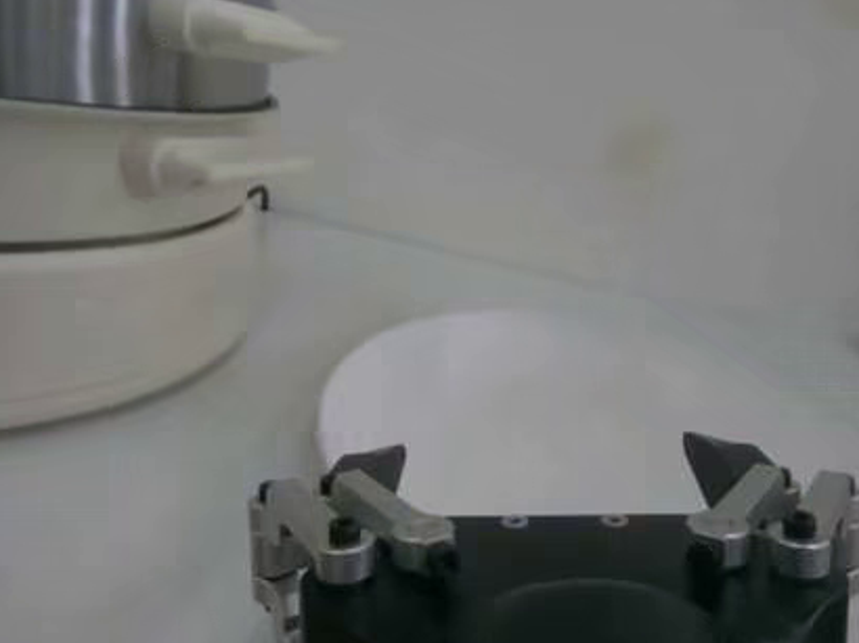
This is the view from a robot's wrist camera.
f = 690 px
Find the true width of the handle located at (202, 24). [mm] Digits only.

24

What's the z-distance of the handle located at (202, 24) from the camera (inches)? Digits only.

10.9

